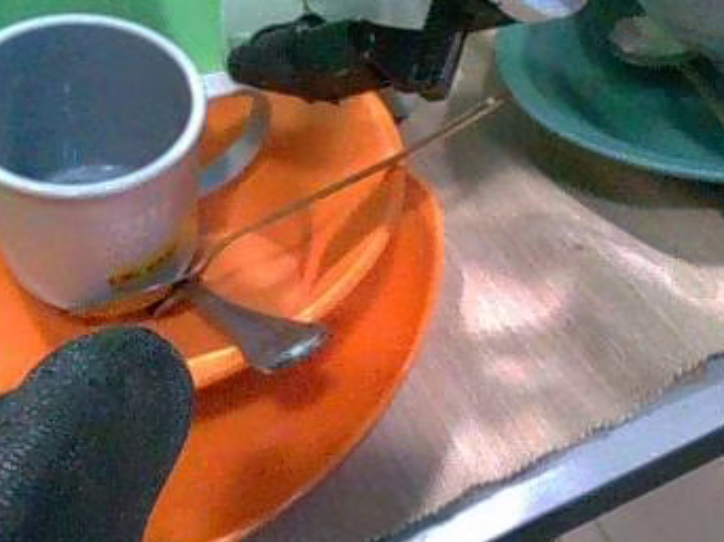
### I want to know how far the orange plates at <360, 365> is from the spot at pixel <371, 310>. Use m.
0.024 m.

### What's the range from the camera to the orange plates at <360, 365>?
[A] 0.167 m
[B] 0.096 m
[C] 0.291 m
C

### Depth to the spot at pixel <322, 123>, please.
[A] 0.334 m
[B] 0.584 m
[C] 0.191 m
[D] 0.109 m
A

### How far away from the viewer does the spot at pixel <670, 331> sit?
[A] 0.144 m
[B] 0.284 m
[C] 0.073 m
B

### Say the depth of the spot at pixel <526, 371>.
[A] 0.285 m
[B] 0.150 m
A

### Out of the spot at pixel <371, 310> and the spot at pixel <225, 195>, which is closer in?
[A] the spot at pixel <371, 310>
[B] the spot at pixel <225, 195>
A

